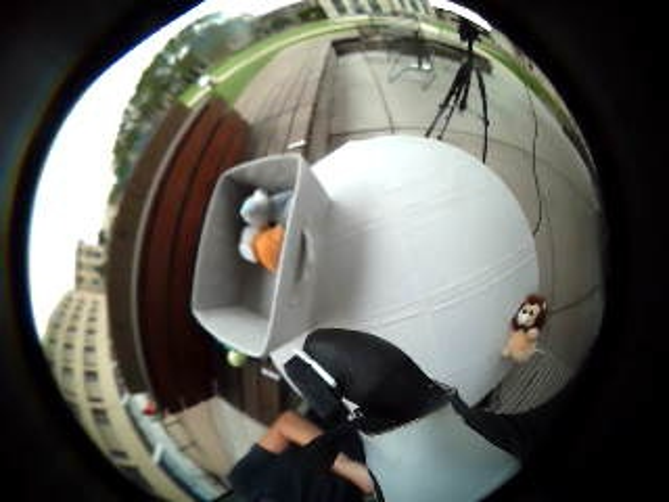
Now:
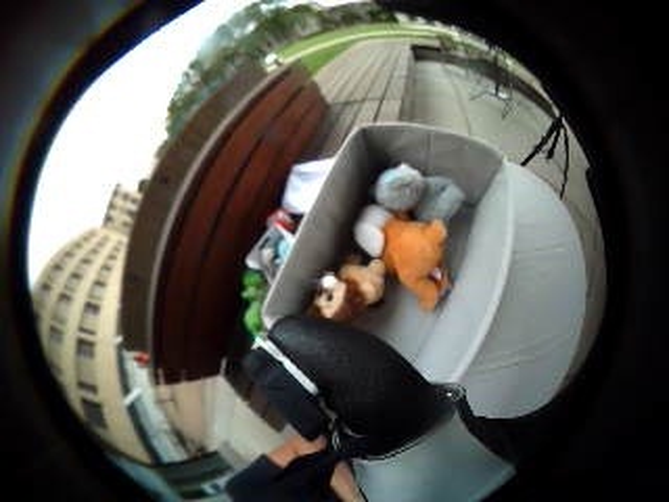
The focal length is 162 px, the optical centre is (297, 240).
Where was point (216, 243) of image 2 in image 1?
[176, 275]
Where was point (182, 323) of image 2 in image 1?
[168, 352]
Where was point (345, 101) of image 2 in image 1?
[265, 118]
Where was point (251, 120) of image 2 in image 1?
[181, 163]
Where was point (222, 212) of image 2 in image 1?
[175, 248]
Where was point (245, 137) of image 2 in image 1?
[179, 179]
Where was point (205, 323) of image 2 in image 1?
[188, 347]
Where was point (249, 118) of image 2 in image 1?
[179, 161]
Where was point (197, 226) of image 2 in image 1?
[157, 265]
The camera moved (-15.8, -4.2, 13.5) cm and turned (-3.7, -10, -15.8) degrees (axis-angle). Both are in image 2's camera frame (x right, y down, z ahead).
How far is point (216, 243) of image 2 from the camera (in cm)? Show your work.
In image 1: (176, 275)
Lens distortion: too large to triangulate
Depth ≈ 73.9 cm
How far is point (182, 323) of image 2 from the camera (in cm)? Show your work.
In image 1: (168, 352)
Lens distortion: too large to triangulate
Depth ≈ 65.9 cm
